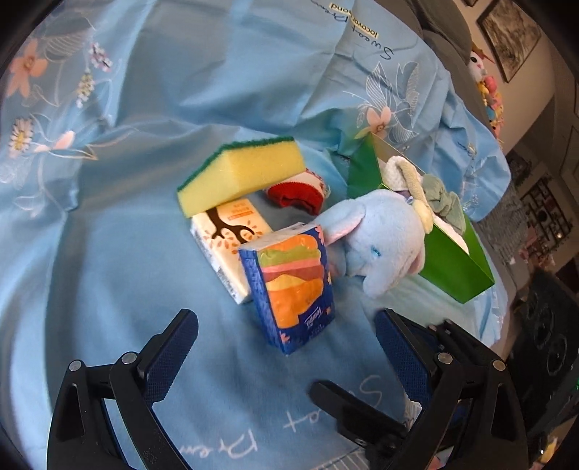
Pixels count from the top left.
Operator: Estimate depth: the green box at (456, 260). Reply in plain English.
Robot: It's roughly 0.230 m from the lens.
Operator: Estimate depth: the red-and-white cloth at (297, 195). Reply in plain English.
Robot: It's roughly 0.220 m from the lens.
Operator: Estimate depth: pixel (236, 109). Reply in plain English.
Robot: It's roughly 0.255 m from the lens.
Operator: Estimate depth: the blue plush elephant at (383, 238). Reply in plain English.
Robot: It's roughly 0.144 m from the lens.
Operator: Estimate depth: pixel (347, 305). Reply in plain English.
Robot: It's roughly 0.189 m from the lens.
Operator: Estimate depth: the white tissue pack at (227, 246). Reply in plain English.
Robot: It's roughly 0.152 m from the lens.
